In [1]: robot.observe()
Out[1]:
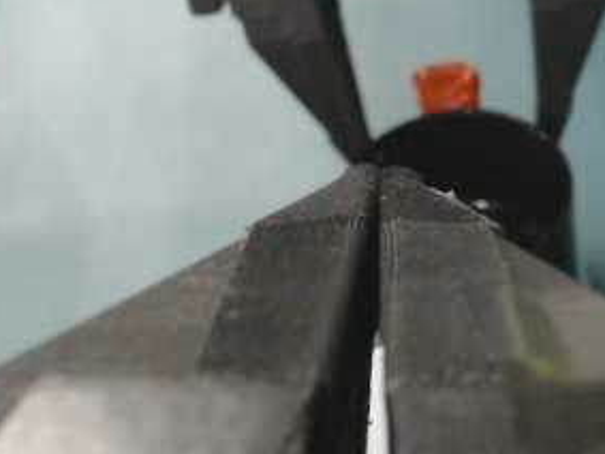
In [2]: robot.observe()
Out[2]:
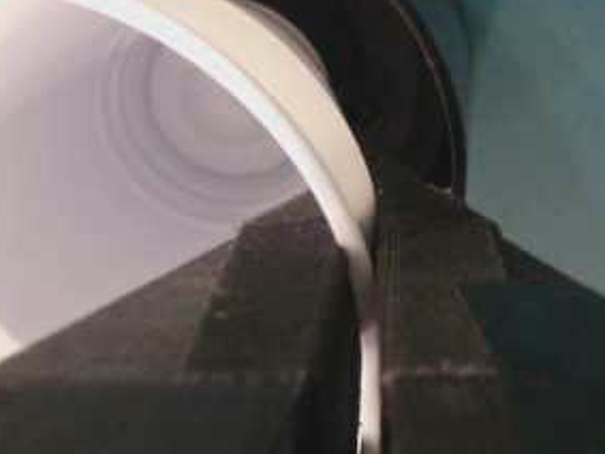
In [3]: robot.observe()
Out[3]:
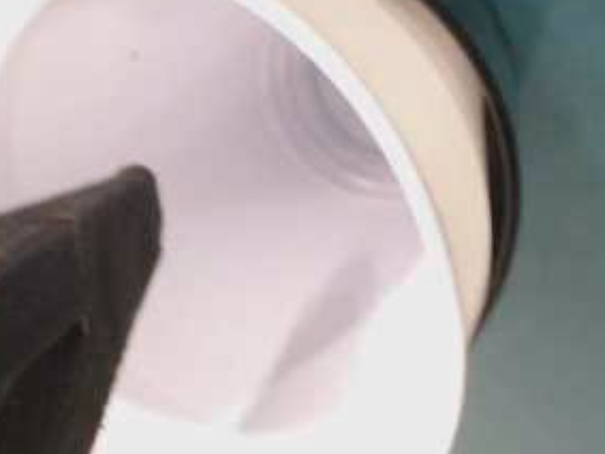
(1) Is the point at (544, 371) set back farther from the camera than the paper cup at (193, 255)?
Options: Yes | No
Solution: Yes
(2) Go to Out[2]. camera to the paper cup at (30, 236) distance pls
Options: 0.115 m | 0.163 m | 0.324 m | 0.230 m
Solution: 0.163 m
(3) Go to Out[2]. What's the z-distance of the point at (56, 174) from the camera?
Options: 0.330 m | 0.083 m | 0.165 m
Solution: 0.165 m
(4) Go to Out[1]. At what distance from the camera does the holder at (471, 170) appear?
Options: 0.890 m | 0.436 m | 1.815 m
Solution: 0.436 m
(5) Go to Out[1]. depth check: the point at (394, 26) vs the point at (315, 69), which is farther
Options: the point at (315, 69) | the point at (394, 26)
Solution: the point at (394, 26)
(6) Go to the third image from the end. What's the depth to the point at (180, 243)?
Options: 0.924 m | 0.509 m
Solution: 0.509 m
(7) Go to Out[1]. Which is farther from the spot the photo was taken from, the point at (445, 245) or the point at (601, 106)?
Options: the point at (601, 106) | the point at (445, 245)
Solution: the point at (601, 106)
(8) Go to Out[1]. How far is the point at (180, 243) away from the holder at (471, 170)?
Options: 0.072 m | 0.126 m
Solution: 0.126 m
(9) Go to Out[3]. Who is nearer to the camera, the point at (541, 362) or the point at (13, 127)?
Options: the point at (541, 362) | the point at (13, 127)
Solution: the point at (13, 127)
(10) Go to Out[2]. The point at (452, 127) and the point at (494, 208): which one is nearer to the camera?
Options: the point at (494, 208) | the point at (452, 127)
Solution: the point at (452, 127)
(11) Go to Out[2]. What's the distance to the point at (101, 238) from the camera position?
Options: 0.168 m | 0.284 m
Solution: 0.168 m
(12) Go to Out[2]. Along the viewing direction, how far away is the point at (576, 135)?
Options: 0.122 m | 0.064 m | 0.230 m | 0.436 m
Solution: 0.230 m
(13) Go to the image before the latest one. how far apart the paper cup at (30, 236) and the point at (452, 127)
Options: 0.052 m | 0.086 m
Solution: 0.052 m
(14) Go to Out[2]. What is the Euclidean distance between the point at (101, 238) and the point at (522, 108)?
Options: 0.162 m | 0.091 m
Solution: 0.091 m
